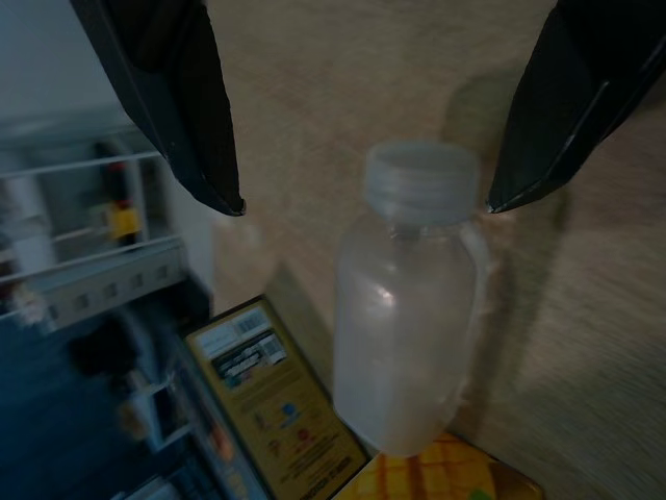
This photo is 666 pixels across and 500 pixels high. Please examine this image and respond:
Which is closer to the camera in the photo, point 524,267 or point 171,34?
point 171,34

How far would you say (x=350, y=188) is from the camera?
0.19m

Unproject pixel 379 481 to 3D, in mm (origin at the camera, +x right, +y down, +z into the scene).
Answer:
(20, 98, 183)

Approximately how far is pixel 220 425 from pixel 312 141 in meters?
0.18

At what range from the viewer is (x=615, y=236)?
121mm

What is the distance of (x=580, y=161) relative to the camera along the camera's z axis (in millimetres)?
79

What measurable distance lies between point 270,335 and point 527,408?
175 mm

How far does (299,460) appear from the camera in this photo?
0.26 meters

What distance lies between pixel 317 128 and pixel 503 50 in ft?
0.30

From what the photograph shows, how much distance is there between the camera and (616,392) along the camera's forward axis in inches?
5.48

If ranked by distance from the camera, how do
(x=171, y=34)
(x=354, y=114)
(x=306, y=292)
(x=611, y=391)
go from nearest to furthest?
(x=171, y=34), (x=611, y=391), (x=354, y=114), (x=306, y=292)

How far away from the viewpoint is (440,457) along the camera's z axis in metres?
0.19

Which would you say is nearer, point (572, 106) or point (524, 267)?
point (572, 106)

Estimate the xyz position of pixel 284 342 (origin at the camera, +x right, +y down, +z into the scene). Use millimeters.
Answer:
(-35, 59, 295)

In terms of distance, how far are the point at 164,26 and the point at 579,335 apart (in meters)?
0.15

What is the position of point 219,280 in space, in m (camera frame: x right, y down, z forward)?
(-0.094, 0.019, 0.342)

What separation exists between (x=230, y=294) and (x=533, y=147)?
0.935 feet

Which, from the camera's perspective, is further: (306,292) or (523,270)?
(306,292)

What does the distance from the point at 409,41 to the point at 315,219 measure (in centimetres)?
10.0

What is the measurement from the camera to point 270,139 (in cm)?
22.4

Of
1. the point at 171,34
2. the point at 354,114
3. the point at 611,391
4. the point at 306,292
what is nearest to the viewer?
the point at 171,34

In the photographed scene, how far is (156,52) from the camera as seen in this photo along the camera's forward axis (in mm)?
64

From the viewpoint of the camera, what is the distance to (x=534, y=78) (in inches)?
3.35
